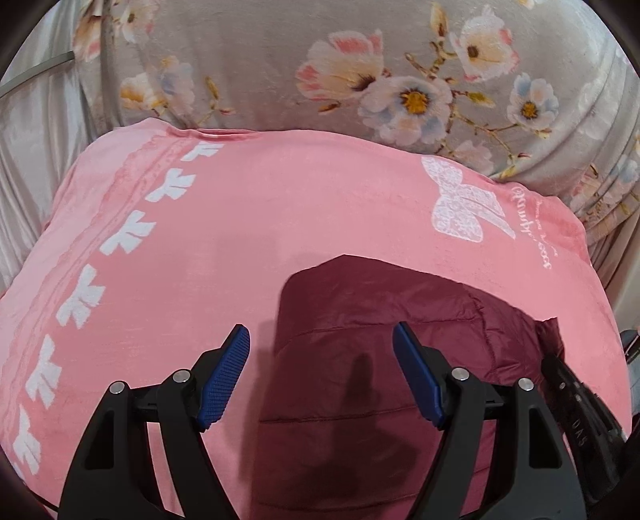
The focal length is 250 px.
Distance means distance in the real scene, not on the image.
> Please determine how far apart point x=143, y=235 and point x=443, y=236 are.
20.5 inches
> Point x=286, y=129 vs point x=443, y=236, which is nearer the lens?
point x=443, y=236
> Compute the depth of point x=203, y=148 in camera coordinates.
20.9 inches
> What is the distance between the camera and point x=394, y=161?
20.3 inches
> Is point x=143, y=235 nearer to the camera than point x=198, y=98, or the other way round?
point x=143, y=235
> Find the distance between point x=365, y=177 and the camera.
17.8 inches
> How much is the distance from point x=198, y=98 to point x=394, y=161?
20.4 inches
> I'm wondering how far point x=286, y=129 is from point x=203, y=148.
8.5 inches
